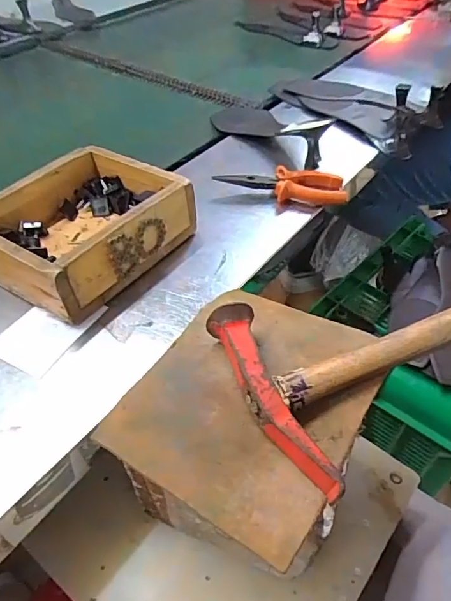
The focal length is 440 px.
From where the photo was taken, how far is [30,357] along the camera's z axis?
38.0cm

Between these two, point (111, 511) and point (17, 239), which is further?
point (17, 239)

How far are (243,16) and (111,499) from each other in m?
1.12

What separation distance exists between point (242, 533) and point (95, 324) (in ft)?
0.76

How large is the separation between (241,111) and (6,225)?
438 millimetres

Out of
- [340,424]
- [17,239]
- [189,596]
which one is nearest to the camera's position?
[340,424]

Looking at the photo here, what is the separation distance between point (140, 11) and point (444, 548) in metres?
1.26

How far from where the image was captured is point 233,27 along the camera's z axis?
106.8 cm

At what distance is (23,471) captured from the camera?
30.9 cm

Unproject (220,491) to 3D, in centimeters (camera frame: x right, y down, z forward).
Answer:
(-0.3, 11.7, 26.0)

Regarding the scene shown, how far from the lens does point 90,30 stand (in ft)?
3.40

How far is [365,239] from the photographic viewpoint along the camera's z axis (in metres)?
1.16

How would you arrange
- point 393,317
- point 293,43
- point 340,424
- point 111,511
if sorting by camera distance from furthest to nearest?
point 293,43
point 393,317
point 111,511
point 340,424

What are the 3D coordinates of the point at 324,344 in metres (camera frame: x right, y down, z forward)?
(0.077, 0.035, 0.339)

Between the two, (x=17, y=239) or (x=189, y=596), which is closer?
(x=189, y=596)

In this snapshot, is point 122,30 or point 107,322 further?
point 122,30

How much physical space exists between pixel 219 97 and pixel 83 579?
72.9 cm

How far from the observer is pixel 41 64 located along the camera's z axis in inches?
37.15

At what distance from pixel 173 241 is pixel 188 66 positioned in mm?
750

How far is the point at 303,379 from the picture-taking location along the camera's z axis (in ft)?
0.95

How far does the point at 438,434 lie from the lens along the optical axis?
616mm

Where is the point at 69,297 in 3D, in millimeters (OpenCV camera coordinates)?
(-132, -1, 378)

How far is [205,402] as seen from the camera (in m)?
0.30
